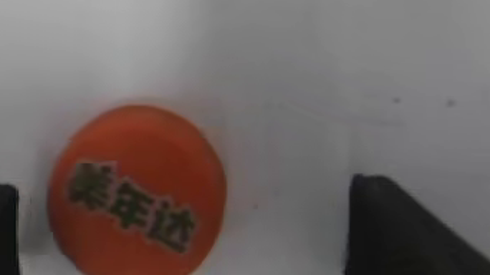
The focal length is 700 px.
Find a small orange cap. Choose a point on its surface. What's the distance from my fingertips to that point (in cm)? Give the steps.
Where the fingertips would meet: pixel (187, 239), depth ≈ 12.1 cm
Small orange cap: pixel (138, 181), depth ≈ 10.0 cm
Forward = object depth - fingertip depth = 10.0 - 12.1 = -2.1 cm
Right of the fingertips ≈ -0.7 cm
Down from the fingertips ≈ -1.3 cm
Total distance = sqrt(forward^2 + right^2 + down^2) = sqrt((-2.1)^2 + (-0.7)^2 + (-1.3)^2) = 2.6 cm
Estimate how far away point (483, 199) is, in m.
0.118
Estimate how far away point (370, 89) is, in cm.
11.6
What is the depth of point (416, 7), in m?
0.114
